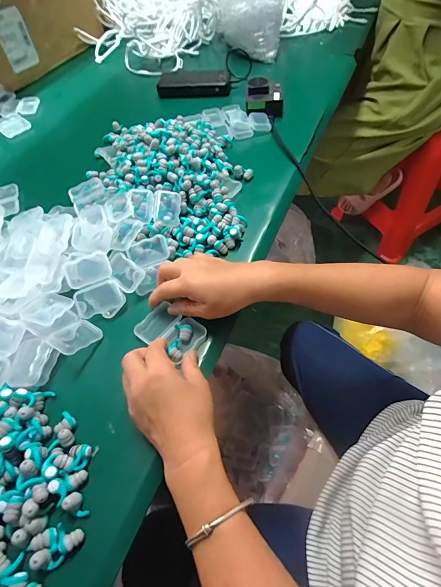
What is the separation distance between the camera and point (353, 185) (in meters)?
1.100

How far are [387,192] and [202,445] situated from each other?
1273 millimetres

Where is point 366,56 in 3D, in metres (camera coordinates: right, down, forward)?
(0.405, -0.652, 0.895)

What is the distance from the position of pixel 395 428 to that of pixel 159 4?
3.811ft

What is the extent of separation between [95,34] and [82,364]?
99.0 centimetres

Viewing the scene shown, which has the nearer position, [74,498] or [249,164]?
[74,498]

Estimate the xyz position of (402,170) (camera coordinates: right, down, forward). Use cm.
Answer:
(68.1, -45.8, 118.9)

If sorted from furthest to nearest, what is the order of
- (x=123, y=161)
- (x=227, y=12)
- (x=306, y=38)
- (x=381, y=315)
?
(x=306, y=38) → (x=227, y=12) → (x=123, y=161) → (x=381, y=315)

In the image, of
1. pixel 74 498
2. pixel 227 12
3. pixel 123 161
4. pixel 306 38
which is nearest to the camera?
pixel 74 498

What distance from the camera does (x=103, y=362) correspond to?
40.4cm

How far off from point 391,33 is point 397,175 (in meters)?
0.474

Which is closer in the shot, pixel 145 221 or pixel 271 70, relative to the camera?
pixel 145 221

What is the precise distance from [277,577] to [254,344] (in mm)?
896

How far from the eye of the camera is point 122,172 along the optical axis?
1.763ft

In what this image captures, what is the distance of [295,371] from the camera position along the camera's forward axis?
1.920 ft

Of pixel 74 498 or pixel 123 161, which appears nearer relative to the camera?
pixel 74 498

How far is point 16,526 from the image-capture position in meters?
0.299

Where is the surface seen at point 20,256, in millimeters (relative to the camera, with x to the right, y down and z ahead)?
(-259, -47, 451)

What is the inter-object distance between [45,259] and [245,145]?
15.82 inches

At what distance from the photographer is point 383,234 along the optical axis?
4.187 feet

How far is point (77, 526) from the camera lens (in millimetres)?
296

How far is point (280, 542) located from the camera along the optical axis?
16.73 inches

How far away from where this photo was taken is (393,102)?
2.945 ft
